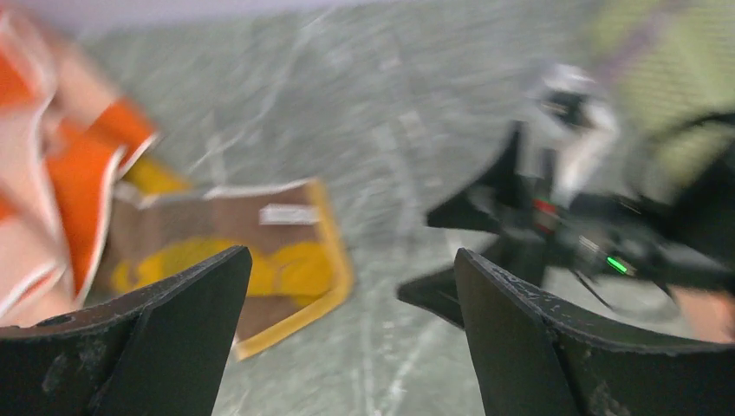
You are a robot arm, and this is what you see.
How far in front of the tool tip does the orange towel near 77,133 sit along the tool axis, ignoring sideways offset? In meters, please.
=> The orange towel near 77,133: 0.165 m.
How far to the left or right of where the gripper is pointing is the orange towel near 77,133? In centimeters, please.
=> Just about 24.0 cm left.
